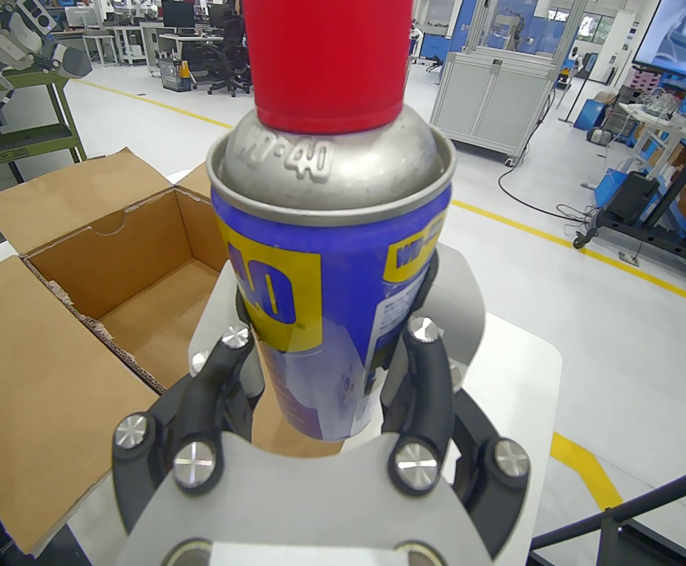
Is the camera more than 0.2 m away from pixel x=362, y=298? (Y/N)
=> N
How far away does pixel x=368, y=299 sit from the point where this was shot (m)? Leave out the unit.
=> 0.08
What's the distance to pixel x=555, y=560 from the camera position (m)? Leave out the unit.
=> 0.75
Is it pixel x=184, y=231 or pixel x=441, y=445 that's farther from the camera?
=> pixel x=184, y=231
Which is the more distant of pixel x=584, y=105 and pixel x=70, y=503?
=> pixel x=584, y=105
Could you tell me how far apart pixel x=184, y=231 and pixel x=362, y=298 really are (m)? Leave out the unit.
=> 0.52
